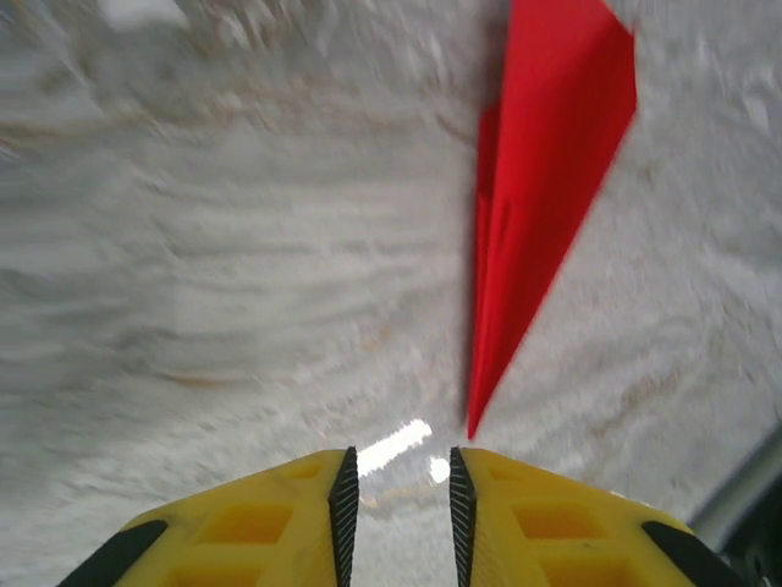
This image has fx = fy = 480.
Q: distance from fingertips to the paper plane at (543, 184), in mm?
A: 150 millimeters
